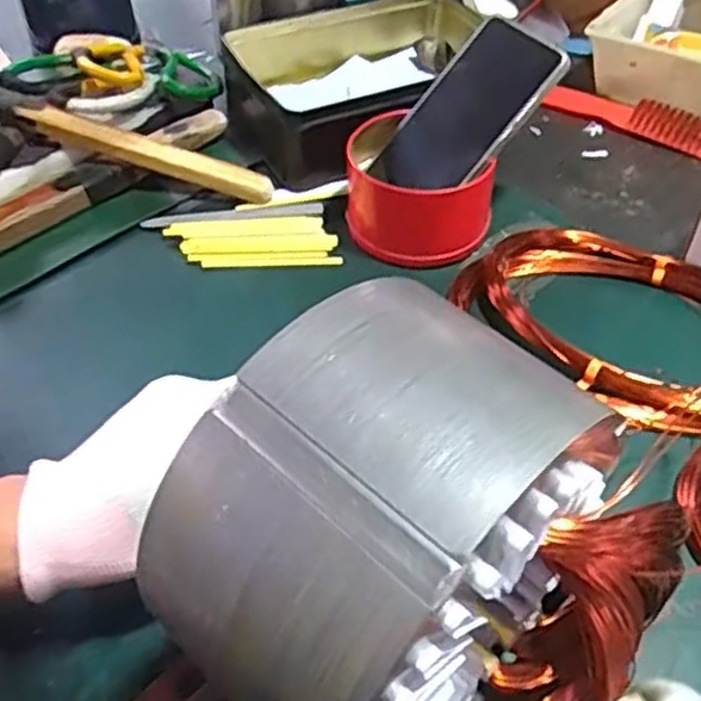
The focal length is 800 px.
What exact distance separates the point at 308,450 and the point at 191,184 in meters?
0.427

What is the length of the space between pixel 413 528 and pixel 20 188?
478 millimetres

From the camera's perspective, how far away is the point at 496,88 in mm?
545

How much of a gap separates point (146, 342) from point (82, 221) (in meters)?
0.109

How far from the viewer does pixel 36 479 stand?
1.213 feet

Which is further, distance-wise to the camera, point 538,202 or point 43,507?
point 538,202

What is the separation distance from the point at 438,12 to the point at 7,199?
415 millimetres

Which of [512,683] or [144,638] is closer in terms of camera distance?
[512,683]

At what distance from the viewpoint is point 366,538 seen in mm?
217

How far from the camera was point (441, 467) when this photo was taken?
0.219 metres

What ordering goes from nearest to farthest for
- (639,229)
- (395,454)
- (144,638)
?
(395,454) < (144,638) < (639,229)

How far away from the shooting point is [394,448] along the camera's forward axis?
22.5cm

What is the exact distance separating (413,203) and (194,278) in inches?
6.48

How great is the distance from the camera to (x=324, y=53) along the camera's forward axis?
2.369 feet

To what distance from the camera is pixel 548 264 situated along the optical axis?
554 millimetres

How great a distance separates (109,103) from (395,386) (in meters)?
0.479

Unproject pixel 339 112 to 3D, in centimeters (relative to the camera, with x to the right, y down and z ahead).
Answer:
(-0.8, -17.8, 58.7)

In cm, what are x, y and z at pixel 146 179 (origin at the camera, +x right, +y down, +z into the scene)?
(-15.7, -13.3, 61.8)

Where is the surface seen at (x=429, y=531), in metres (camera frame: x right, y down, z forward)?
(0.021, 0.046, 0.210)

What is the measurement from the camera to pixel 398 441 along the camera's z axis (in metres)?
0.226

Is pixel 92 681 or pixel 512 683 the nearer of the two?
pixel 512 683

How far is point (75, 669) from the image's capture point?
0.386 metres

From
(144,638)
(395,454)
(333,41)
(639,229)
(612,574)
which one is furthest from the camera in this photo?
(333,41)
